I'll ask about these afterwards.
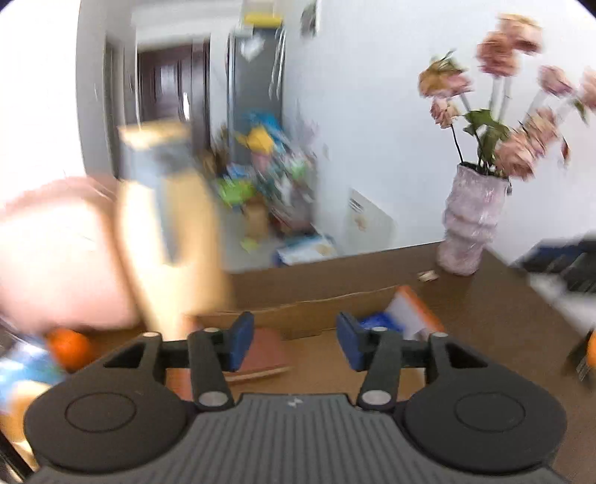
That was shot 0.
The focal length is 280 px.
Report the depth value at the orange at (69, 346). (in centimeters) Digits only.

29.4

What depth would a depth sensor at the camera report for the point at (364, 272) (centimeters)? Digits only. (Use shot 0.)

56.3

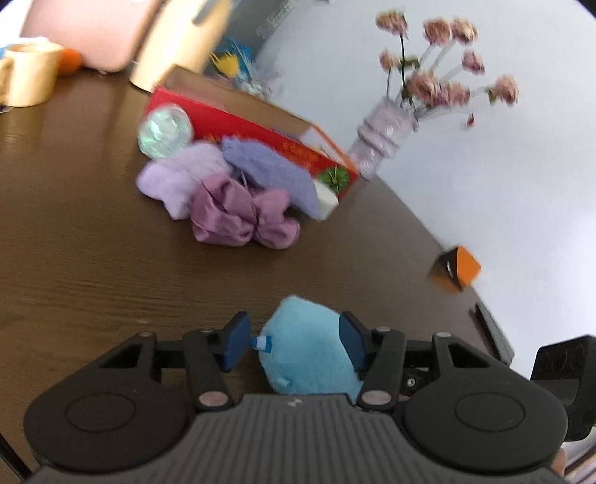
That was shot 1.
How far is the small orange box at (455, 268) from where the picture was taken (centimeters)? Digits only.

58.6

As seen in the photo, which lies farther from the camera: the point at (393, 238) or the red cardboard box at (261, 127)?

point at (393, 238)

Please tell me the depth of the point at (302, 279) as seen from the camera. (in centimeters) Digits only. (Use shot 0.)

53.8

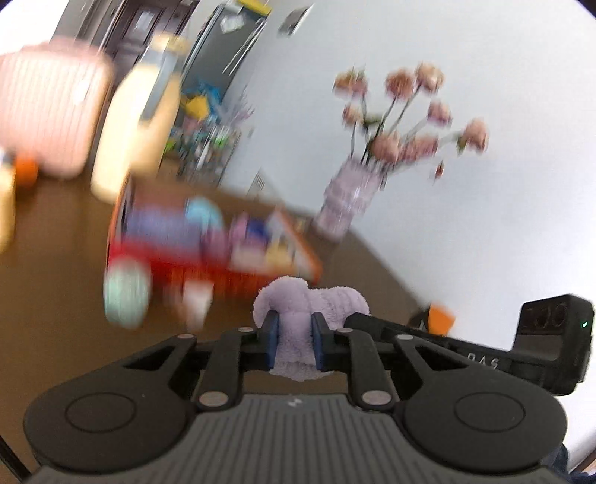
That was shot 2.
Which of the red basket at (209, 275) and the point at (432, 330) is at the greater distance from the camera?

point at (432, 330)

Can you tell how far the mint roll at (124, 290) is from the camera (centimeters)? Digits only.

25.1

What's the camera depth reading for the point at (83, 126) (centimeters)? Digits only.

36.2

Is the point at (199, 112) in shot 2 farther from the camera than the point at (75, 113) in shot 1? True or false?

True.

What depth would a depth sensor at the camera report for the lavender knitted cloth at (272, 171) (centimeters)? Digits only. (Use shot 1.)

28.6

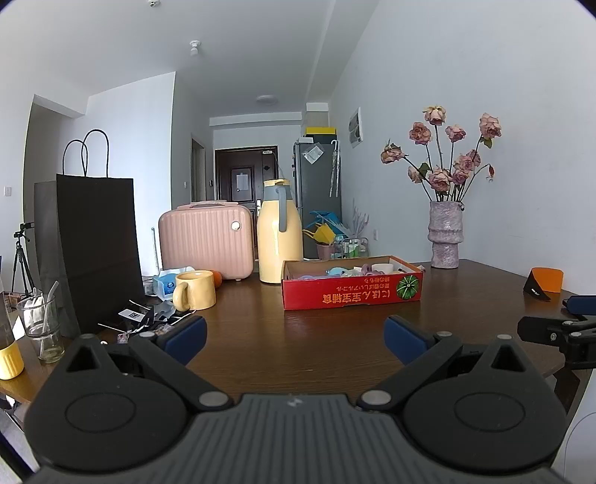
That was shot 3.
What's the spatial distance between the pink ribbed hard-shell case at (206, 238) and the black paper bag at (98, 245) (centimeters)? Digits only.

37.4

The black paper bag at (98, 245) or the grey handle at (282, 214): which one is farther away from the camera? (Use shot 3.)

grey handle

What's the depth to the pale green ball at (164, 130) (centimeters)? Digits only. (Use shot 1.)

23.6

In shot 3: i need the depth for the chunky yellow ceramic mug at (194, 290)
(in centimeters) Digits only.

60.6

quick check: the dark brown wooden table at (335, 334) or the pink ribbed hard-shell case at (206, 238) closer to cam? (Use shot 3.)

dark brown wooden table

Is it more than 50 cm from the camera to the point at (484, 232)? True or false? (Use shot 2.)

True.

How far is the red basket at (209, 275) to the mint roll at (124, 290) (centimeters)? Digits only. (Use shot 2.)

12.4

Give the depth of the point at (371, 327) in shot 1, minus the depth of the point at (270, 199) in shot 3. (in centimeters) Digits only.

-55.2

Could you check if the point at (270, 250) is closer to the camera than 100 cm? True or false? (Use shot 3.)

True.

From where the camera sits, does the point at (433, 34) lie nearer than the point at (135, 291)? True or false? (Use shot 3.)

False.

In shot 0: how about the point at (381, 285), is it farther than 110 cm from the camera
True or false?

False.

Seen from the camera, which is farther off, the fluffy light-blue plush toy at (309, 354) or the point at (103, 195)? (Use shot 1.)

point at (103, 195)

